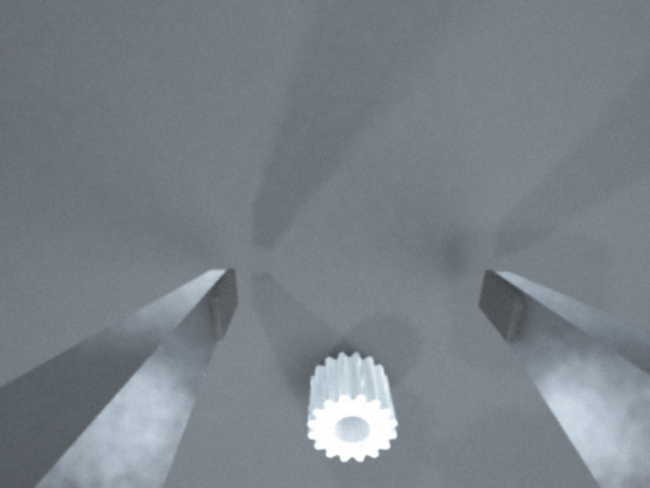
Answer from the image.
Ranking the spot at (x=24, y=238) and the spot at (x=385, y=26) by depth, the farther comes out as the spot at (x=24, y=238).
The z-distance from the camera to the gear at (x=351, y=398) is 0.101m.
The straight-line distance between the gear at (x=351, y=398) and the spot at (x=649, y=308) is 0.100m.
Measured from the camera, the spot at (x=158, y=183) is 0.098m away.
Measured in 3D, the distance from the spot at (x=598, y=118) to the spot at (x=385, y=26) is 0.061m.
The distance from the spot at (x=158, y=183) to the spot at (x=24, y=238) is 0.047m.
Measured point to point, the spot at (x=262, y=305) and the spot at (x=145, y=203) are 0.047m apart.
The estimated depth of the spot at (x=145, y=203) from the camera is 0.100m.
